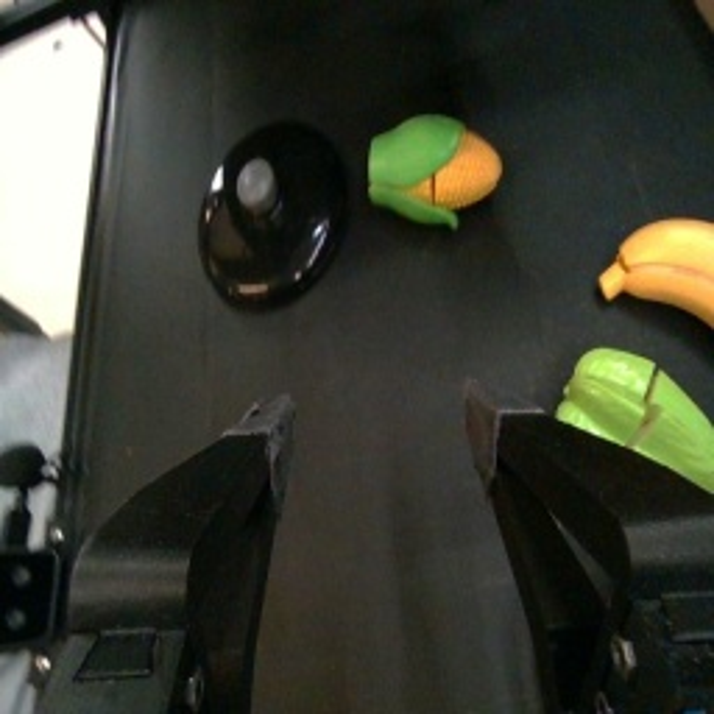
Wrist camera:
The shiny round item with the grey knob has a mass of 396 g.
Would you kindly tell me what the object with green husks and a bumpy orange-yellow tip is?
It is a toy ear of corn.

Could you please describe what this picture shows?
A gripper's two dark jaws reach over a black surface holding a shiny black lid with a grey knob, a toy ear of corn, a toy banana and a light green toy vegetable.

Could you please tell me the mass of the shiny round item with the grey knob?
396 g

Depth of the point at column 361, row 489 from the viewer? Roughly is fine. Don't use digits.
Twenty-five centimetres

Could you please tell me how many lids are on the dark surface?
One lid

